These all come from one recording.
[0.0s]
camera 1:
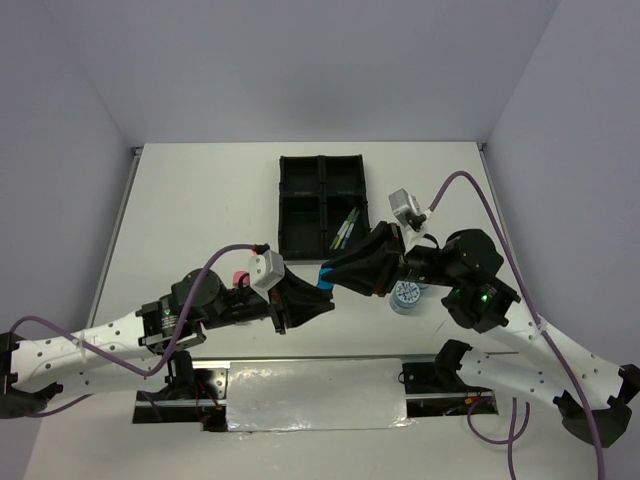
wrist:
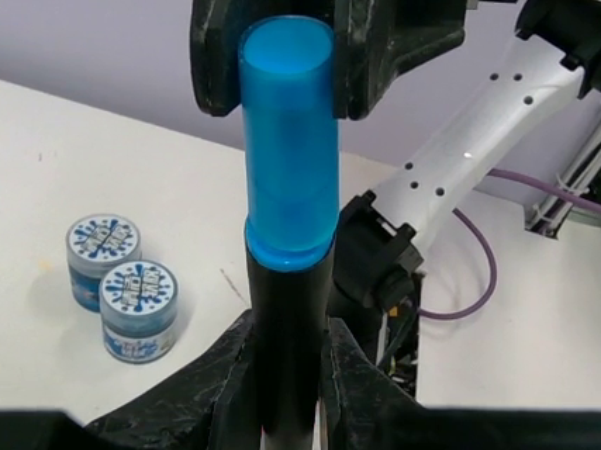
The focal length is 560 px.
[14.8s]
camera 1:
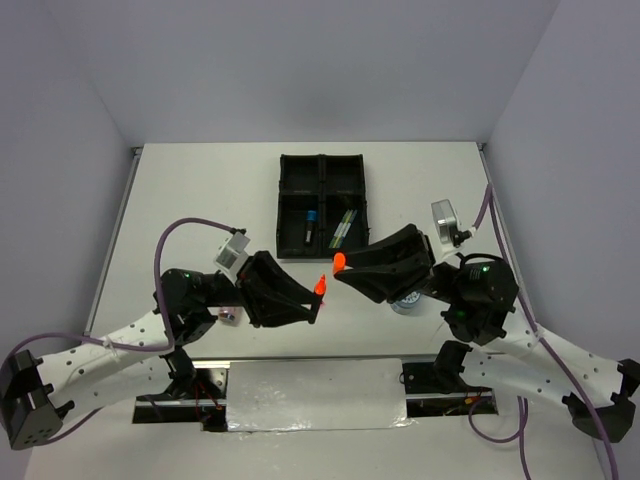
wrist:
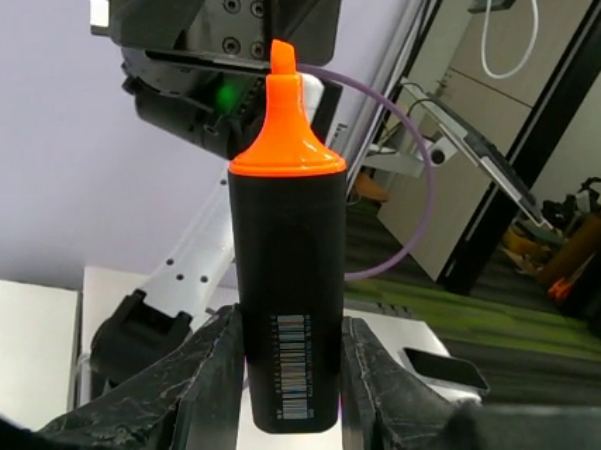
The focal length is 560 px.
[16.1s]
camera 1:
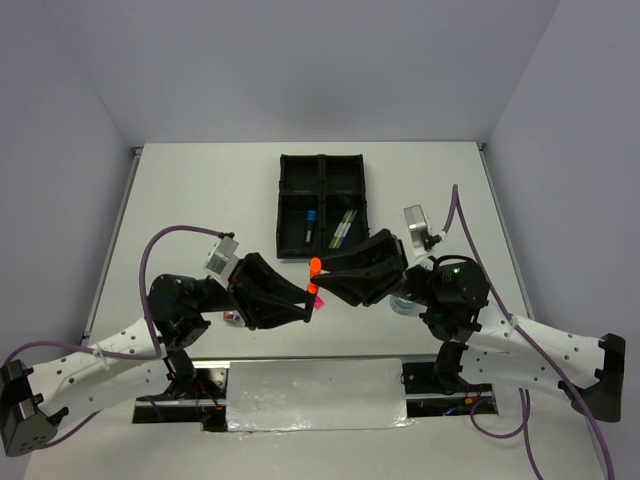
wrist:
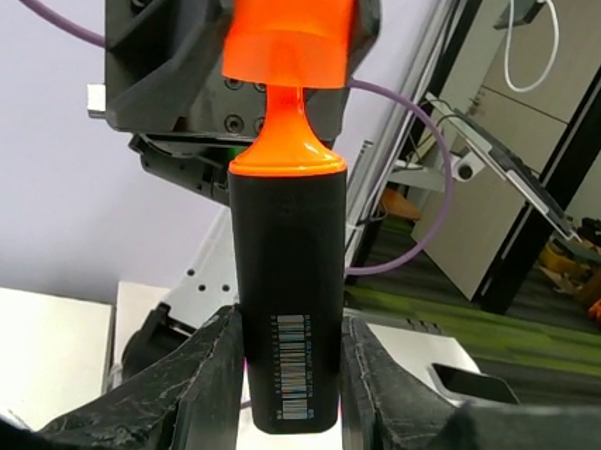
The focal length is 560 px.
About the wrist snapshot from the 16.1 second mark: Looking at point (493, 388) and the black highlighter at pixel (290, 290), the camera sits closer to the black highlighter at pixel (290, 290).
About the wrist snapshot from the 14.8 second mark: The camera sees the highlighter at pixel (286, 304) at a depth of 13.5 cm.
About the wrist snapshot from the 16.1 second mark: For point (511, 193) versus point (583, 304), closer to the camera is point (511, 193).
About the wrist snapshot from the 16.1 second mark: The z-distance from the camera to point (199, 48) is 12.8 cm.
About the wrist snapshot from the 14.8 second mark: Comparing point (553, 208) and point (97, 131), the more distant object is point (553, 208).
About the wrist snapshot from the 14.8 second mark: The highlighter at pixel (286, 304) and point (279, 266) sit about 1.0 cm from each other.
